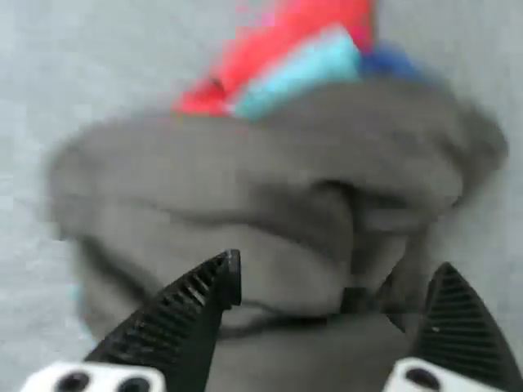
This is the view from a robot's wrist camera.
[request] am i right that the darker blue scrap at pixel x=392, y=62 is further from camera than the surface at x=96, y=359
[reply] Yes
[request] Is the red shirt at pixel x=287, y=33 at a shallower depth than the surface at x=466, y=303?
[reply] No
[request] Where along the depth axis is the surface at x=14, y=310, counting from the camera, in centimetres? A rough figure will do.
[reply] 26 centimetres
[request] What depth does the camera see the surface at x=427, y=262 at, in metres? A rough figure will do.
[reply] 0.25 metres
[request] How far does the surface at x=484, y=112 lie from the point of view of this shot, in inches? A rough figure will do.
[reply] 10 inches
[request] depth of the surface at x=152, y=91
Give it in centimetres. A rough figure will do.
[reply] 25 centimetres
